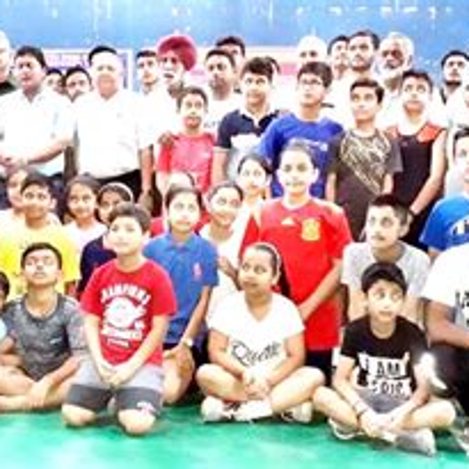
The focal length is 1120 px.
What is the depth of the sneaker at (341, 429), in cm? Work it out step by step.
Edges: (327, 419), (359, 435)
Real size across the view ≈ 14.7 cm
Apparent size = √((359 − 327)² + (435 − 419)²) = 36 px
Depth = focal length × real size ÷ apparent size = 1120 × 14.7 ÷ 36 = 457.3 cm
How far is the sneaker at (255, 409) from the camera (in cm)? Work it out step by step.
Edges: (233, 415), (272, 407)
Real size across the view ≈ 16.8 cm
Apparent size = √((272 − 233)² + (415 − 407)²) = 40 px
Depth = focal length × real size ÷ apparent size = 1120 × 16.8 ÷ 40 = 470.4 cm
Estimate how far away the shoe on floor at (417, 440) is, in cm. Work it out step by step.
Edges: (393, 442), (436, 451)
Real size across the view ≈ 16.8 cm
Apparent size = √((436 − 393)² + (451 − 442)²) = 44 px
Depth = focal length × real size ÷ apparent size = 1120 × 16.8 ÷ 44 = 427.6 cm
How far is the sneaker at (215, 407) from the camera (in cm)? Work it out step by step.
Edges: (200, 409), (235, 409)
Real size across the view ≈ 14.9 cm
Apparent size = 235 − 200 = 35 px
Depth = focal length × real size ÷ apparent size = 1120 × 14.9 ÷ 35 = 476.8 cm
